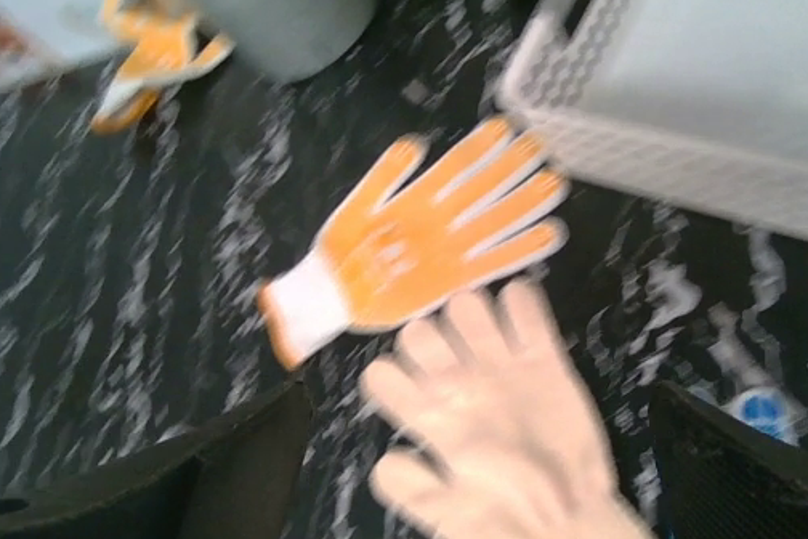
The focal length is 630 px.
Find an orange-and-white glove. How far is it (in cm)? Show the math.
Pixel: (462, 228)
Edge pixels: (258, 298), (540, 166)
Size in pixels = √((540 - 258)² + (298 - 166)²) = 311 px
Actual size ≈ 23.5 cm
Depth = focal length · actual size / size in pixels = 630 · 23.5 / 311 = 47.6 cm
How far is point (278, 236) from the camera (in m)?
0.503
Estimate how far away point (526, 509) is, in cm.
35.0
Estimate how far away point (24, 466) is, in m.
0.515
